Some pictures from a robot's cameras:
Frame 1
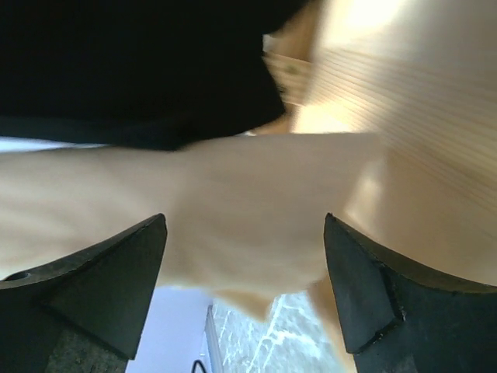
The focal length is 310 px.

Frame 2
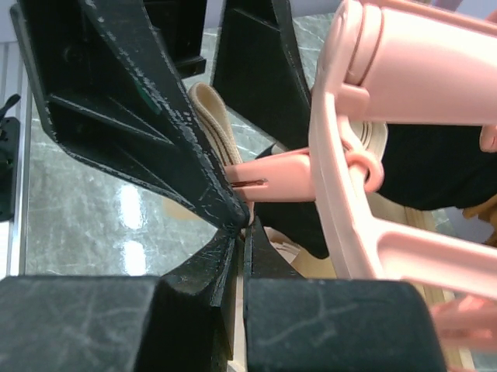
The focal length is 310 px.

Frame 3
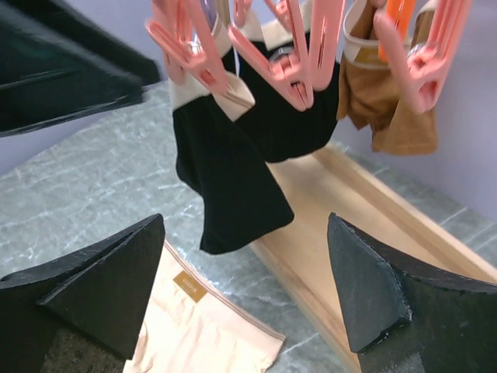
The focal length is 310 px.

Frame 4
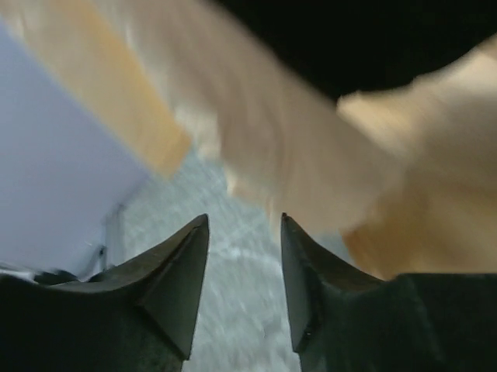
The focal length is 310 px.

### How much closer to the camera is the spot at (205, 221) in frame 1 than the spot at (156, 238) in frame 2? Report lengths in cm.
32.3

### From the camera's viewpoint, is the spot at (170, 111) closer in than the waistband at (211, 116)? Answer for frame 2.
Yes

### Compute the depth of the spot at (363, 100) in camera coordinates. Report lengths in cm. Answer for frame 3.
42.4

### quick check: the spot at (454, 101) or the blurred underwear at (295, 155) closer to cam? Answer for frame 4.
blurred underwear at (295, 155)

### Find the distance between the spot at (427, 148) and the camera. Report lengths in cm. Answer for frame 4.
31.6

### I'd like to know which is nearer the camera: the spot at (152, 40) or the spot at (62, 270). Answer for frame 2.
spot at (152, 40)

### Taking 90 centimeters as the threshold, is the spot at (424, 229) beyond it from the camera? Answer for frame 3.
No

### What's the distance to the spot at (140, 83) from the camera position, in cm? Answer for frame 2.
8.8

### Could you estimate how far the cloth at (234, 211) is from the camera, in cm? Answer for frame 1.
17.6

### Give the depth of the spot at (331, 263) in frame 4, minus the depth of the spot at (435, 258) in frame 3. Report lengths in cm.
-38.8

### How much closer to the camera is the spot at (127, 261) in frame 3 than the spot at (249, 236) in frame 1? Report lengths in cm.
7.0

